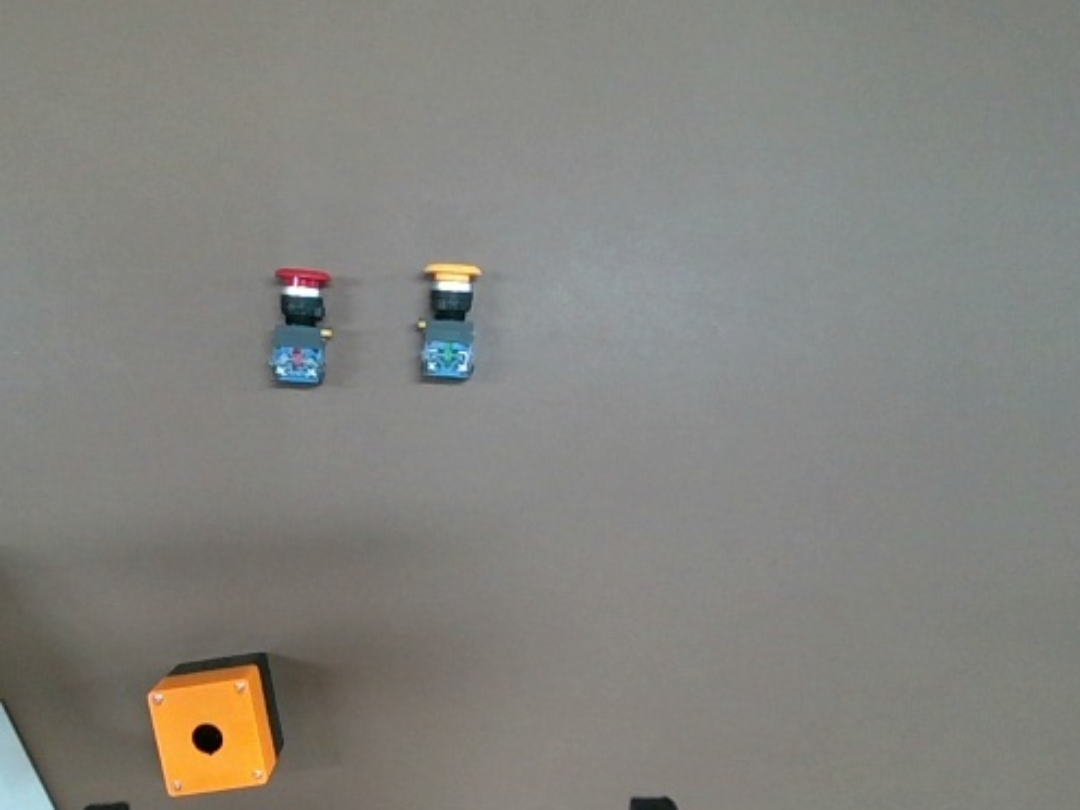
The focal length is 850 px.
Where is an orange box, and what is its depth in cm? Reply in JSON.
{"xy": [217, 723], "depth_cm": 57.9}
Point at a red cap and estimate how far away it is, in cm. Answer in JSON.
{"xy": [297, 276], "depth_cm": 57.4}
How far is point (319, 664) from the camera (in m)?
0.639
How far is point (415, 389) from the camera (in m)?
0.610
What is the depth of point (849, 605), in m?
0.626
